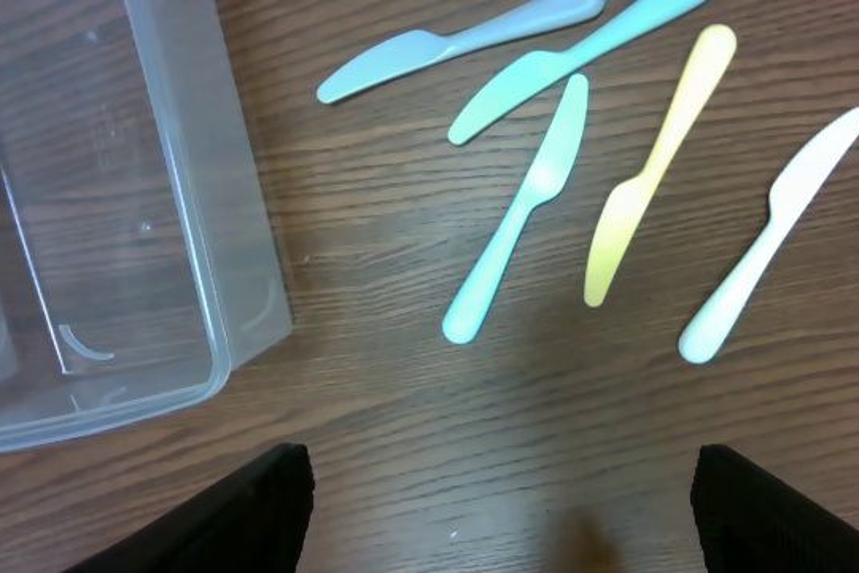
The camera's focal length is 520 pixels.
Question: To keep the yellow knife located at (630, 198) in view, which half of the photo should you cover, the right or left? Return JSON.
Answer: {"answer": "left"}

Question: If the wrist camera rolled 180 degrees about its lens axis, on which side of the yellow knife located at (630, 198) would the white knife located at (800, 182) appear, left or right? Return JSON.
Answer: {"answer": "left"}

